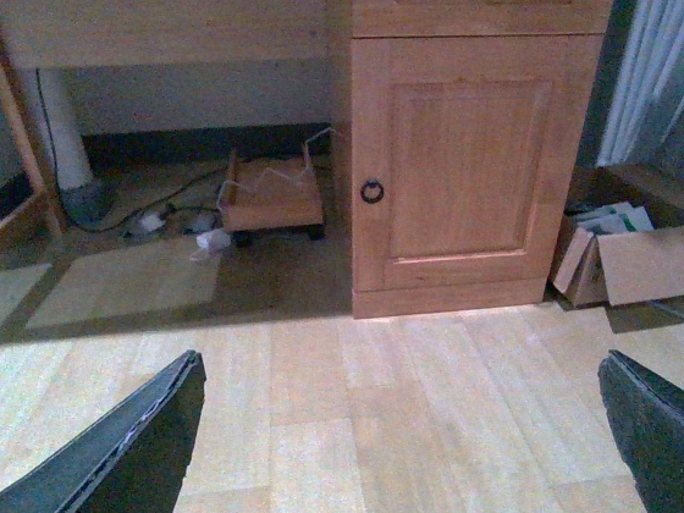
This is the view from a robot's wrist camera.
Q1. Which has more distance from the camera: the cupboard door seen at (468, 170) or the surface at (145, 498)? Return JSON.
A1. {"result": "cupboard door seen at (468, 170)"}

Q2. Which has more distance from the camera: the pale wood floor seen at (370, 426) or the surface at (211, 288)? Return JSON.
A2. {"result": "surface at (211, 288)"}

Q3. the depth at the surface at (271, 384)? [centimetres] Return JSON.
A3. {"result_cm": 84.8}

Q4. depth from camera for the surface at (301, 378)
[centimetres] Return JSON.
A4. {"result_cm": 86.0}

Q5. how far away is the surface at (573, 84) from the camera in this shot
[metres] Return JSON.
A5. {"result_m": 0.787}

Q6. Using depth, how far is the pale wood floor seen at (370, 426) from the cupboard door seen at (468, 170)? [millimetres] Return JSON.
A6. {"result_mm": 464}

